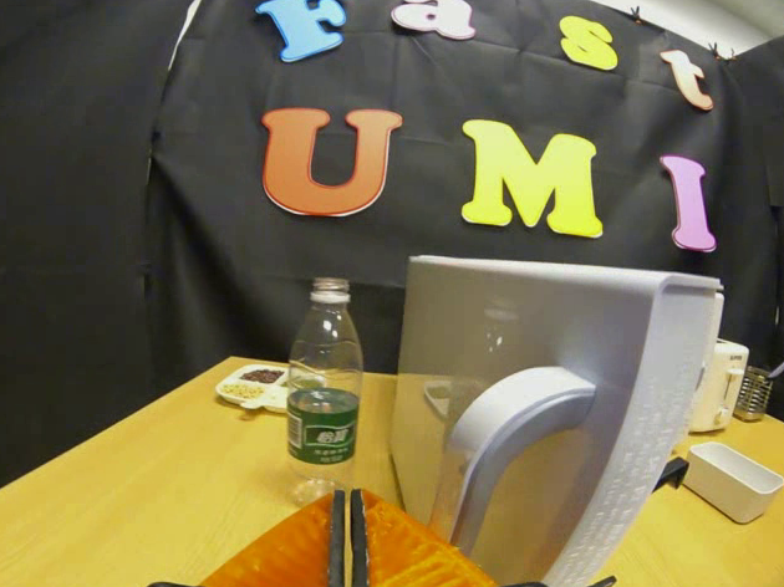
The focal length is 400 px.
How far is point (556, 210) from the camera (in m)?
0.792
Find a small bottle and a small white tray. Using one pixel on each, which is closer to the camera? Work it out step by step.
Small bottle: pixel (329, 360), depth ≈ 29.5 cm
Small white tray: pixel (245, 393), depth ≈ 52.9 cm
Depths: 29.5 < 52.9
Answer: small bottle
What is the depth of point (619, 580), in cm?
18.2
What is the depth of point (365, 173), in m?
0.786
